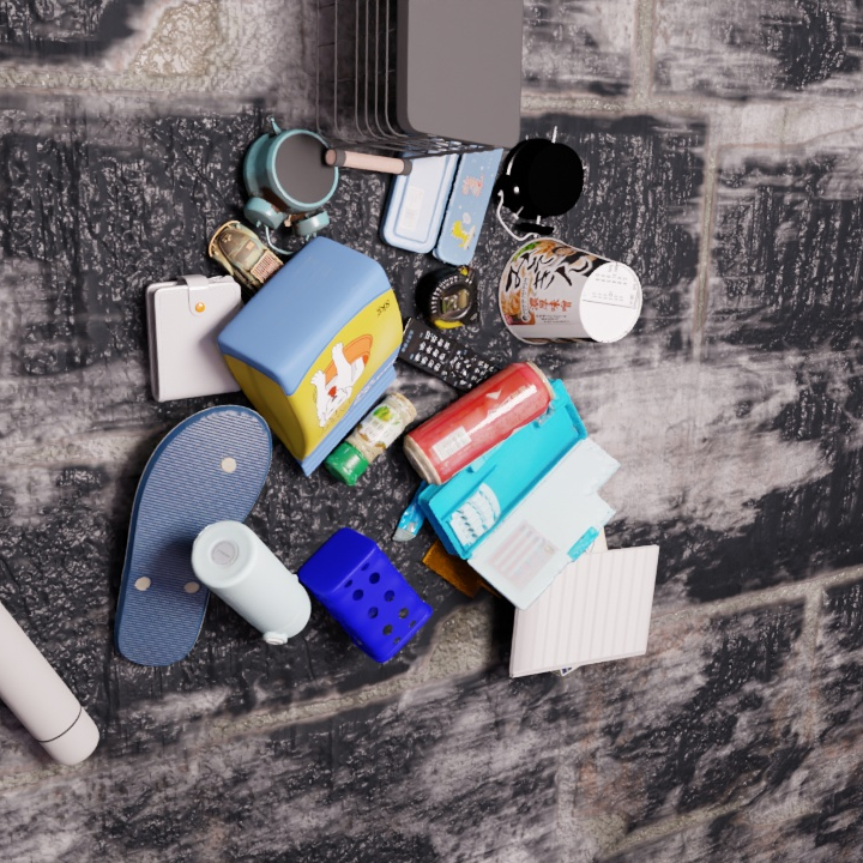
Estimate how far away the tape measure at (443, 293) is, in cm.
118.7
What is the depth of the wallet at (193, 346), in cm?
106.9
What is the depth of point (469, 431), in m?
1.178
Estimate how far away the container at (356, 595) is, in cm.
119.3
